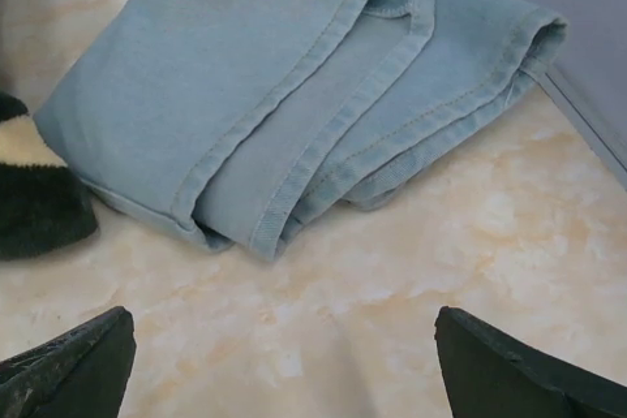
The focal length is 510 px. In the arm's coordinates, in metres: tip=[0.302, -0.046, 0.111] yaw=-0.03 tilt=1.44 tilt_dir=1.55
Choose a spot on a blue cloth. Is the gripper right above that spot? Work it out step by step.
Blue cloth: pixel (284, 76)
Going straight down, the gripper lands at: (308, 412)
Gap right in the picture ≈ -0.008 m
Gap up in the picture ≈ 0.172 m
Picture right, in the arm's axes = (cos(yaw), sin(yaw)) = (cos(-0.03), sin(-0.03)) = (1.000, -0.030)
Picture up, in the arm's axes = (-sin(yaw), cos(yaw)) = (0.030, 1.000)
Move = gap right × picture right + gap up × picture up = -0.008 × (1.000, -0.030) + 0.172 × (0.030, 1.000) = (-0.003, 0.172) m
Goal = tip + move = (0.302, -0.046) + (-0.003, 0.172) = (0.299, 0.126) m
Length of the move = √((-0.003)² + 0.172²) = 0.172 m
Lined up (within 0.02 m)? 0.172 ≥ 0.02, so no
